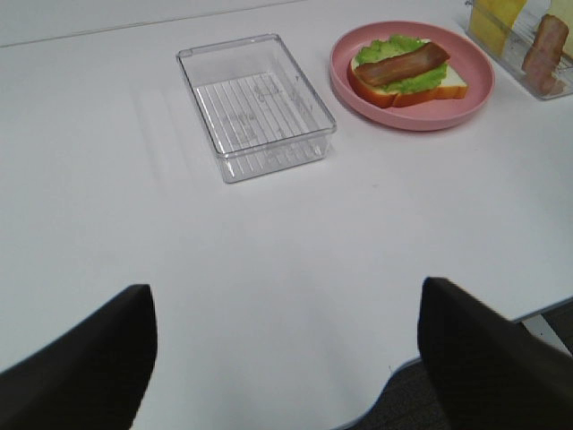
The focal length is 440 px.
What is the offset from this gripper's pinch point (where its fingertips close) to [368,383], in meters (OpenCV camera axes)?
(0.065, 0.116, 0.228)

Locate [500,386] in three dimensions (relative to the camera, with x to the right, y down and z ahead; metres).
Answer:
(0.039, 0.035, 0.081)

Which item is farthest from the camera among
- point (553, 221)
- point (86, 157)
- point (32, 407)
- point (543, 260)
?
point (86, 157)

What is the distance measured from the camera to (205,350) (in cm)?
36.0

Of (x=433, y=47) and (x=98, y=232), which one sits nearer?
(x=98, y=232)

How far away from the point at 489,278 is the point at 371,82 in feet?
0.88

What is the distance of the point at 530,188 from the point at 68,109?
1.776ft

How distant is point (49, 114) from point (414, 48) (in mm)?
470

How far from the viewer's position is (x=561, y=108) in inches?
22.67

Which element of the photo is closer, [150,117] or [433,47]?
[150,117]

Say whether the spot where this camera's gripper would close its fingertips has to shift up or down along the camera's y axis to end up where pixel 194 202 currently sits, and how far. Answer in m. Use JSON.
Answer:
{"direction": "up", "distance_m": 0.025}

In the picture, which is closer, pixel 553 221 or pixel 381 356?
pixel 381 356

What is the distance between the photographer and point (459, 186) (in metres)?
0.48

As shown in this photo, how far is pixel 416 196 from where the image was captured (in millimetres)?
472

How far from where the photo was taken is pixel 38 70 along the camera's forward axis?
0.59m

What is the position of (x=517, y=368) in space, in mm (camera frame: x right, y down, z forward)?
(40, 30, 76)

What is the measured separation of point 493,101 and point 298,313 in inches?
15.58

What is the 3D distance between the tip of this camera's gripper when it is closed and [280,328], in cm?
26.6

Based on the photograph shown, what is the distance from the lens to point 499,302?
397 millimetres

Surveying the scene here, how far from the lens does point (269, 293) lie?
394 mm

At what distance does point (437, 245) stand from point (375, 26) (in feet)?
1.15

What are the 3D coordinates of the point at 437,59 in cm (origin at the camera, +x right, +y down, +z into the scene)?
(19.6, -17.5, 57.2)

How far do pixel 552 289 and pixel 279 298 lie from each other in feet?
0.82

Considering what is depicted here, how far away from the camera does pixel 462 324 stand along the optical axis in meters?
0.10

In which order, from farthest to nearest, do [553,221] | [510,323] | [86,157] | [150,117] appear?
[150,117] → [86,157] → [553,221] → [510,323]

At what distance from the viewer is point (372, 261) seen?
0.42 metres

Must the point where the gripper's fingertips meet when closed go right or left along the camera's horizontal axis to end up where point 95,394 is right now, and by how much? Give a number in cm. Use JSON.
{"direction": "left", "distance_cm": 3.6}
